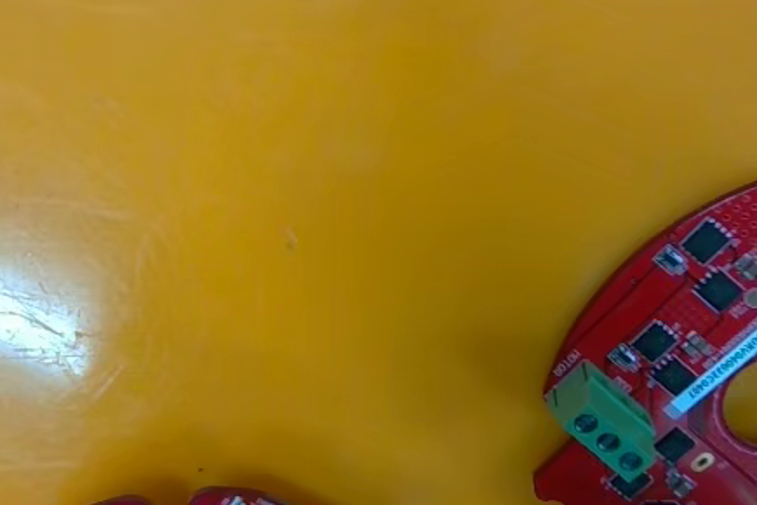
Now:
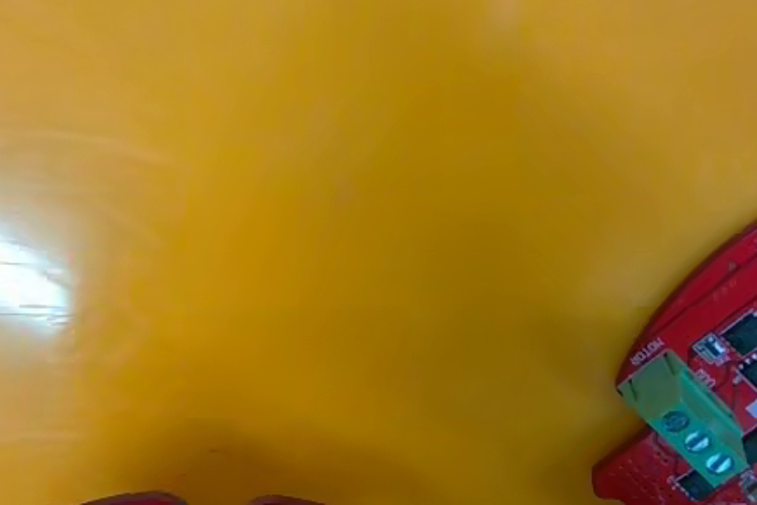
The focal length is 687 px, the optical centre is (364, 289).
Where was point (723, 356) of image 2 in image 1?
[635, 363]
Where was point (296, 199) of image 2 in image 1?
[245, 244]
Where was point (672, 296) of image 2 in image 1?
[584, 312]
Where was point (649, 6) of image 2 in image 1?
[529, 62]
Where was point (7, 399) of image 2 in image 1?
[8, 434]
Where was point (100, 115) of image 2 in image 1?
[72, 182]
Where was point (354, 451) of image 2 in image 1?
[317, 468]
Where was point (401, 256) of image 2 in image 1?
[340, 289]
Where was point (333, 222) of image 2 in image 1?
[278, 262]
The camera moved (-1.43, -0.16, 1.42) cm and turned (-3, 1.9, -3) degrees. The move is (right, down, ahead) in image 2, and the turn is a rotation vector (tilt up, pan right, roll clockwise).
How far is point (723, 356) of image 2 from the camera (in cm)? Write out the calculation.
Match in image 1: (635, 363)
Lens distortion: small
With the camera's turn undone = (635, 363) rotated by (3, -1.9, 3) degrees = (605, 339)
Parallax in x = 605 - 723 = -118 px
Pixels from centre = 605 - 364 = 241 px
Depth = (focal length * move right - pixels from centre * move ahead) / parallax = (687 * (-1.43) - 241 * 1.42) / (-118) = (-982.41 - 342.22) / (-118) = -1324.63 / (-118) = 11.2 cm
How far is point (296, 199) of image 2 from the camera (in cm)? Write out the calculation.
Match in image 1: (245, 244)
Lens distortion: small
With the camera's turn undone = (245, 244) rotated by (3, -1.9, 3) degrees = (224, 200)
Parallax in x = 224 - 296 = -72 px
Pixels from centre = 224 - 364 = -140 px
Depth = (focal length * move right - pixels from centre * move ahead) / parallax = (687 * (-1.43) - (-140) * 1.42) / (-72) = (-982.41 - (-198.8)) / (-72) = -783.61 / (-72) = 10.9 cm
